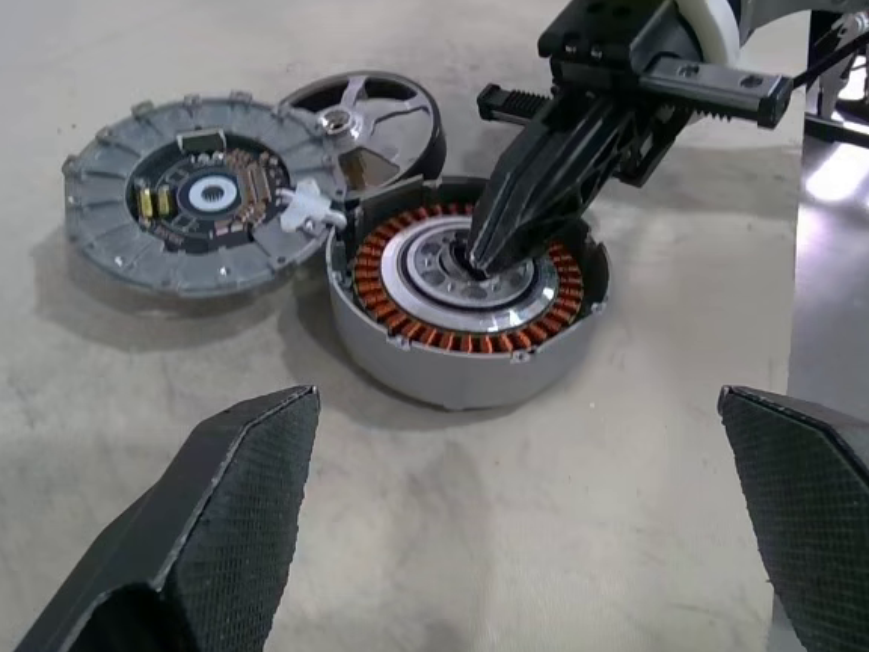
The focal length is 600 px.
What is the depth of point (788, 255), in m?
0.271
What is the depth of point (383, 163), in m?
0.238
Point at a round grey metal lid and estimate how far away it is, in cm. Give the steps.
Pixel: (174, 198)
Opposite edges: (66, 209), (344, 183)
Apparent span = sqrt((344 - 66)^2 + (209 - 183)^2) = 279 px
Actual span: about 9.4 cm
Distance = focal length * actual span / apparent span = 600 * 9.4 / 279 = 20.2 cm
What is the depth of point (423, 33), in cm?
37.7
